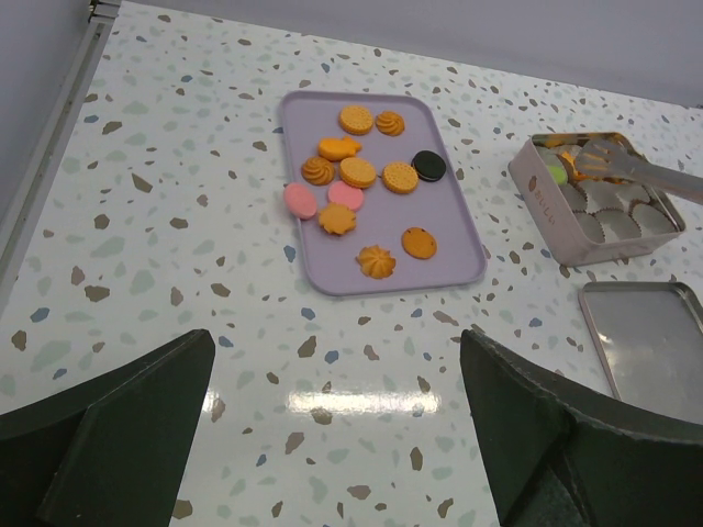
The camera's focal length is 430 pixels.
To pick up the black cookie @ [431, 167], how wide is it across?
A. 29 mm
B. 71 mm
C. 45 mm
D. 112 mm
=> C
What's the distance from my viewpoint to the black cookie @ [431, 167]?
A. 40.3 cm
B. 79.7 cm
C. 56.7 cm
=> C
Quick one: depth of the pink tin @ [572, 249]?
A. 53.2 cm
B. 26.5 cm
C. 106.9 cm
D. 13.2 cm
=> A
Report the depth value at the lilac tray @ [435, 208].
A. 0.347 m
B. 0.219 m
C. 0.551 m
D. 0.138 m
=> C
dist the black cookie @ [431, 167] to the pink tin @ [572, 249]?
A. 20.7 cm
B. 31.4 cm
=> A
